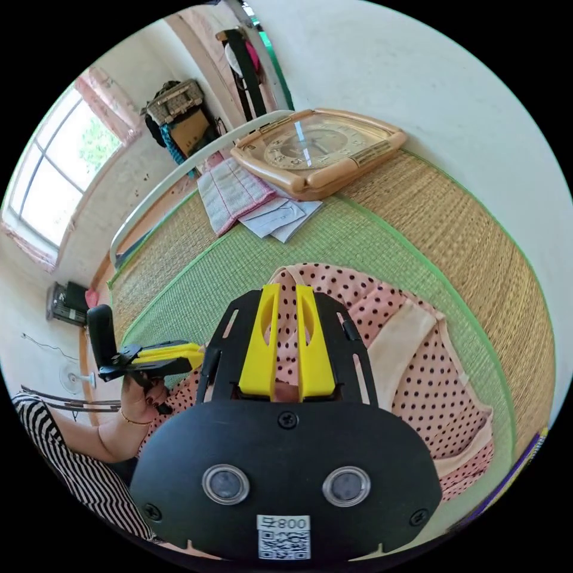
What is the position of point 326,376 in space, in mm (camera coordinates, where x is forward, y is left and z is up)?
(64, -16, -35)

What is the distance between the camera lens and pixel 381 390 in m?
0.166

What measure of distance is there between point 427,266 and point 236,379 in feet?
0.884

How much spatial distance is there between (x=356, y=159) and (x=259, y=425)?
0.330 m

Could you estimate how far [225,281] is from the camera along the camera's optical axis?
28.1 centimetres

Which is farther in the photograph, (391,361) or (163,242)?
(163,242)

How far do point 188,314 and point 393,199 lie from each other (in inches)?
16.94

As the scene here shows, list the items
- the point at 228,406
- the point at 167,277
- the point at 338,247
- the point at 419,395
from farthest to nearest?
the point at 167,277 > the point at 338,247 > the point at 419,395 > the point at 228,406

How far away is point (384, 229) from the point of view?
0.745ft

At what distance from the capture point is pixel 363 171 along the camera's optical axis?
0.252 meters

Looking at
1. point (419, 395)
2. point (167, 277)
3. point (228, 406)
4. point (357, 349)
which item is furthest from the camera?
point (167, 277)

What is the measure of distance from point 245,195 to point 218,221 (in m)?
0.081

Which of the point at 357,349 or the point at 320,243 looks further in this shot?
the point at 320,243

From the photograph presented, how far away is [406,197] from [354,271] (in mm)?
199

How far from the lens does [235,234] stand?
0.309 m

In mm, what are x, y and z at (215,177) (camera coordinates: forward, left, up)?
(385, 207, 324)

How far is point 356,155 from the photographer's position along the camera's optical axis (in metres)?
0.212

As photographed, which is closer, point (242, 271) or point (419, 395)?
point (419, 395)

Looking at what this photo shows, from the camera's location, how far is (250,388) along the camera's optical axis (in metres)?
0.059

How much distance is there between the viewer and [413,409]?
0.147 meters

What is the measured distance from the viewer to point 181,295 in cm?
30.2

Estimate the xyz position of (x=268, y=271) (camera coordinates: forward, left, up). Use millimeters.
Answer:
(263, 31, 34)

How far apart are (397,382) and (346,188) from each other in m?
0.328
